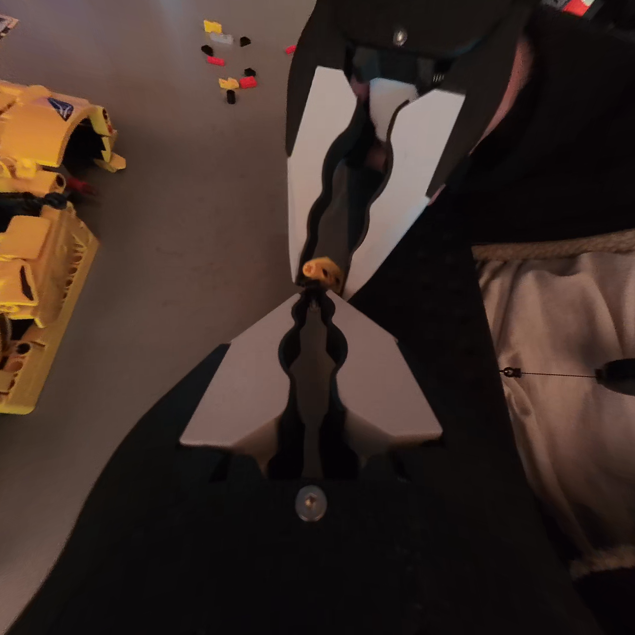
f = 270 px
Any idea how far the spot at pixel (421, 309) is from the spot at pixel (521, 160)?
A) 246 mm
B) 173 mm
B
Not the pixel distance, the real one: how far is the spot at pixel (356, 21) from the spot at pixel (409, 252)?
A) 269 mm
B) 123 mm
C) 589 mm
B
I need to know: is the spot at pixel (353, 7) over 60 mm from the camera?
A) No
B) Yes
B
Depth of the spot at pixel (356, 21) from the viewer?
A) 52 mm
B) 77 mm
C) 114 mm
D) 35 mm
C
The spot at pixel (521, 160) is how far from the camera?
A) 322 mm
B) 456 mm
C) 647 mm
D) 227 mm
D
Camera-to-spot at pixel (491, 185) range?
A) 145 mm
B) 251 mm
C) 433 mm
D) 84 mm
B
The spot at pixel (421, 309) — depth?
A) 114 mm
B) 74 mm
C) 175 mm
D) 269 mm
C
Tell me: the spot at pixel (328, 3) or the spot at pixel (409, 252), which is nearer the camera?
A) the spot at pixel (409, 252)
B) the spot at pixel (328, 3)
B
